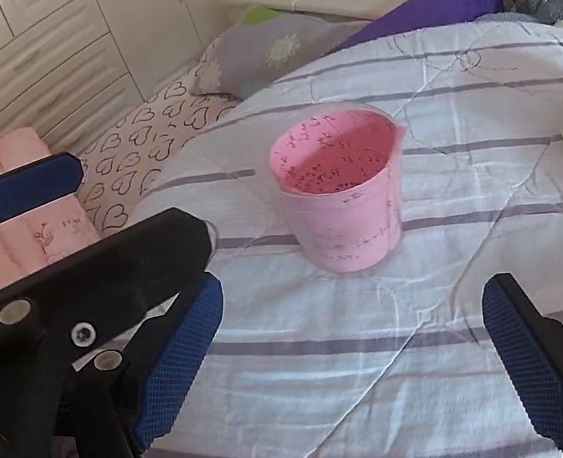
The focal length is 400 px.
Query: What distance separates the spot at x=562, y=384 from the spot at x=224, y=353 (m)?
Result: 0.164
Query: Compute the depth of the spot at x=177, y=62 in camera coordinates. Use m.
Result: 1.836
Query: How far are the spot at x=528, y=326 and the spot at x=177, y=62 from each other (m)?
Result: 2.030
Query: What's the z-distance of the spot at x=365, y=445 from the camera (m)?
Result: 0.152
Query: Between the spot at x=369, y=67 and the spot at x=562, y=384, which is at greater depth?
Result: spot at x=369, y=67
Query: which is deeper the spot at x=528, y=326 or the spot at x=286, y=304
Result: spot at x=286, y=304
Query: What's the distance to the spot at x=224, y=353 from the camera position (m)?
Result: 0.199
